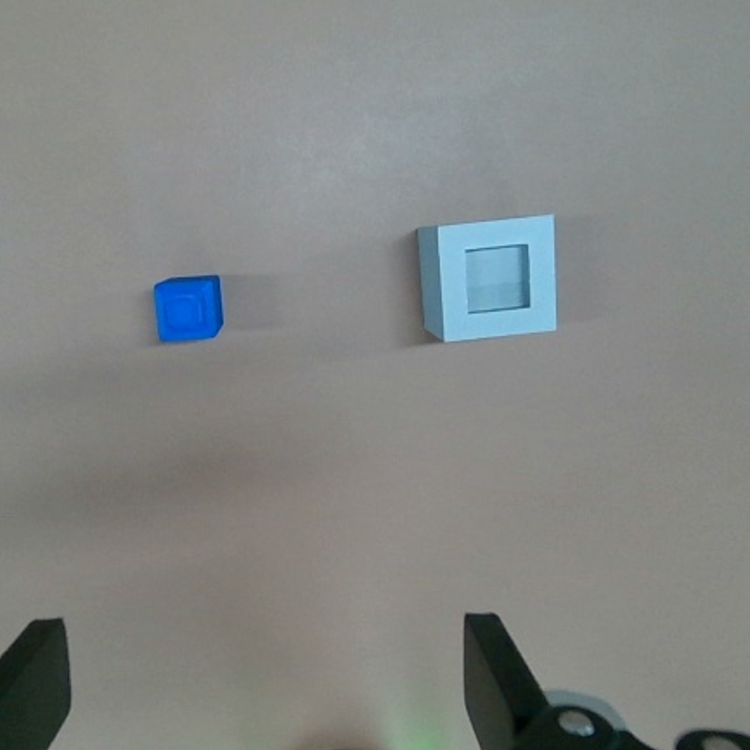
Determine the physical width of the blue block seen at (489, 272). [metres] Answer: 0.108 metres
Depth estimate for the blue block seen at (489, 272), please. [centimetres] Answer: 53.4 centimetres
